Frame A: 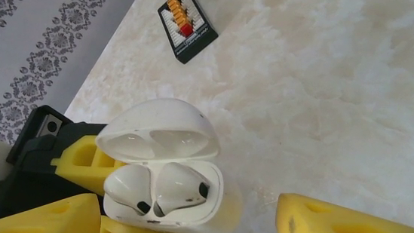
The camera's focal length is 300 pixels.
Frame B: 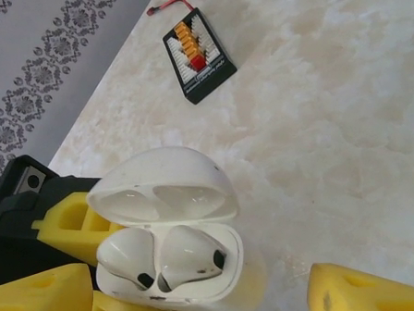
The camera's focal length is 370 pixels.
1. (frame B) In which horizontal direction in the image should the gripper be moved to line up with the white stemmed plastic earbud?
Left.
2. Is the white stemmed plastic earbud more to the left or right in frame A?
Left.
